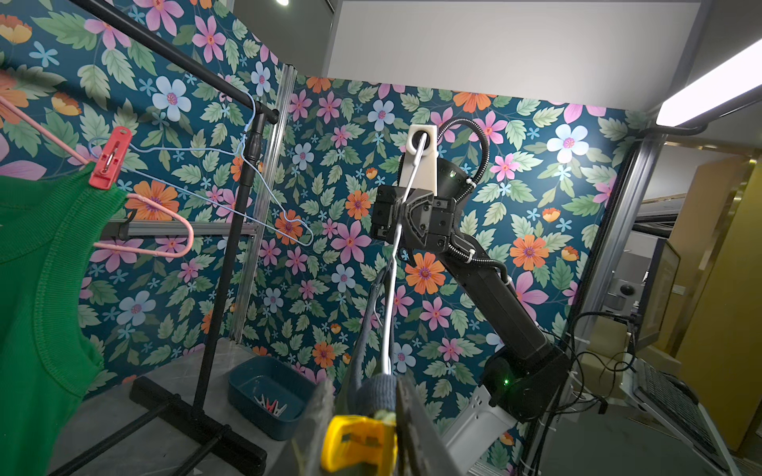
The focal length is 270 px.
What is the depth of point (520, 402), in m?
0.44
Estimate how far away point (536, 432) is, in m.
0.68
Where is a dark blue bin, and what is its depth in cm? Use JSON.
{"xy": [268, 391], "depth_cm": 79.8}
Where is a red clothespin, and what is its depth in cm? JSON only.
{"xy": [108, 158], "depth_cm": 22.7}
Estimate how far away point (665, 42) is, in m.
0.60
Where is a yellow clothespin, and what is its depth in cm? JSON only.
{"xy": [359, 442], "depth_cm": 7.5}
